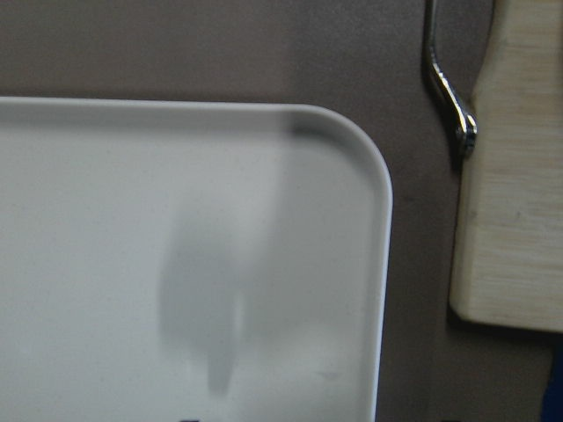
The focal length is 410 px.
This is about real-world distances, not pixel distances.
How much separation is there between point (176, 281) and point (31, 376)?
0.09 meters

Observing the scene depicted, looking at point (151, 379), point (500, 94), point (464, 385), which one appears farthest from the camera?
point (151, 379)

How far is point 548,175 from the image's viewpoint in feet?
0.44

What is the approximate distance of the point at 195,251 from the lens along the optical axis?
17.2 cm

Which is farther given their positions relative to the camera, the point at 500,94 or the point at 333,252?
the point at 333,252

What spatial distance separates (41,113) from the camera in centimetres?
18.0

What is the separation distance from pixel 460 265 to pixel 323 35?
10.1 centimetres

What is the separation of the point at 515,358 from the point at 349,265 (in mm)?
71

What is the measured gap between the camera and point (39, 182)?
0.596 ft

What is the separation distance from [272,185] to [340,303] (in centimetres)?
5.5

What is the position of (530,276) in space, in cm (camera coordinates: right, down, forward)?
(8.3, 2.2, 13.6)

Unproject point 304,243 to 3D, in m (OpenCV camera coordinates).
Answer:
(0.009, 0.014, 0.164)

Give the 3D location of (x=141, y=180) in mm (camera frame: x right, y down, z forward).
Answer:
(-60, -12, 174)

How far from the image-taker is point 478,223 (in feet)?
0.45

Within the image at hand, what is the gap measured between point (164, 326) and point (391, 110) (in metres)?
0.13

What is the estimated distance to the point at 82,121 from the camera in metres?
0.18

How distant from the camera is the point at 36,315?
7.30 inches

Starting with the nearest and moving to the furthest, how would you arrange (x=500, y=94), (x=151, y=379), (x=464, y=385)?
(x=500, y=94) → (x=464, y=385) → (x=151, y=379)

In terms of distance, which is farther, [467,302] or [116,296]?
[116,296]

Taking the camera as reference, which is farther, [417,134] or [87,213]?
[87,213]

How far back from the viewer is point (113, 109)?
0.17 m

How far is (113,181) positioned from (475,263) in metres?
0.15

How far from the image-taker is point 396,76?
15.5 centimetres
